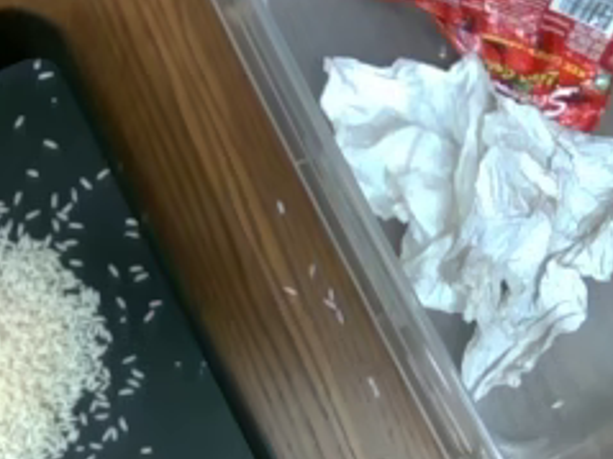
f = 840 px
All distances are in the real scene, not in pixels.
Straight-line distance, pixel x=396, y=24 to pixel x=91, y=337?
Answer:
about 21.3 cm
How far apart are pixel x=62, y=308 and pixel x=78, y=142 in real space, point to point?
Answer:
about 8.0 cm
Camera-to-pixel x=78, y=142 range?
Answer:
about 40.5 cm
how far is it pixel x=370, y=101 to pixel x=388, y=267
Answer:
about 8.2 cm
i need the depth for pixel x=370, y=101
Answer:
about 39.6 cm
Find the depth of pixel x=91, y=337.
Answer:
about 39.7 cm
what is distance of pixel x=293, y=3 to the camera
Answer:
about 41.7 cm
